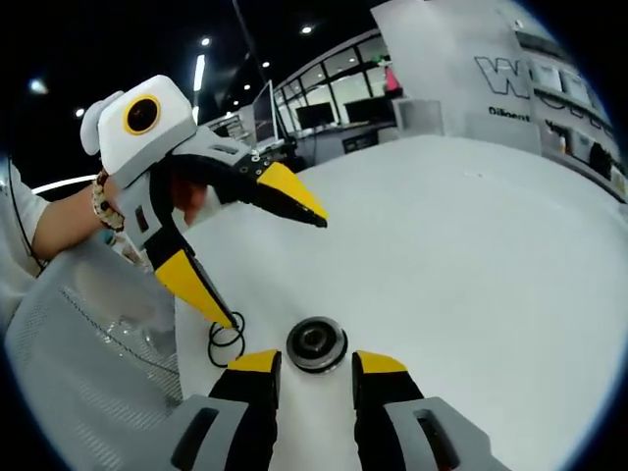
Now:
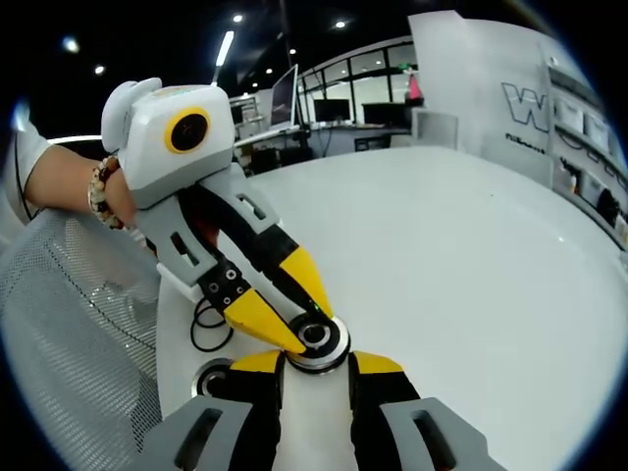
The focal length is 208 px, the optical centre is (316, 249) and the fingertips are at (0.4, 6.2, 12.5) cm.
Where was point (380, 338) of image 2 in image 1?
[380, 336]
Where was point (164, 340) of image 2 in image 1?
[184, 362]
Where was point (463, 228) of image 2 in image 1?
[454, 215]
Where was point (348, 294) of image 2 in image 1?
[346, 296]
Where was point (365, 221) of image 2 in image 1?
[358, 224]
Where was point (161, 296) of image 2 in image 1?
[177, 323]
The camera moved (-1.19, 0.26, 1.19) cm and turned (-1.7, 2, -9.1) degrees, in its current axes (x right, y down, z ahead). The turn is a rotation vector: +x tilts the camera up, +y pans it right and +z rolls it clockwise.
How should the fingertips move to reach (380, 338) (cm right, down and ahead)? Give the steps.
Same point in image 1: (380, 336)
Lens distortion: small
Without the rotation = (380, 336) rotated by (1.7, -2, 9.1) degrees = (358, 336)
Parallax in x = 358 − 380 = -22 px
Pixels from centre = 358 − 316 = 42 px
Depth = (focal length × move right − pixels from centre × move ahead) / parallax = (208 × (-1.19) − 42 × 1.19) / (-22) = (-247.52 − 49.98) / (-22) = -297.5 / (-22) = 13.5 cm
Right of the camera ≈ 4.6 cm
Down from the camera ≈ 6.4 cm
From the fingertips = (right, down, depth) − fingertips = (4.6, 6.4, 13.5) − (0.4, 6.2, 12.5) = (4.2, 0.2, 1.0) cm
Would the fingertips close on that exact spot? maybe
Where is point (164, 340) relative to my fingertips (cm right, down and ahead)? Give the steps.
Same point in image 1: (184, 362)
Lens distortion: too large to triangulate
Depth ≈ 13.7 cm
Right of the camera ≈ -13.7 cm
Down from the camera ≈ 8.1 cm
From the fingertips = (right, down, depth) − fingertips = (-13.7, 8.1, 13.7) − (0.4, 6.2, 12.5) = (-14.1, 1.9, 1.2) cm
Would the fingertips close on that exact spot? no
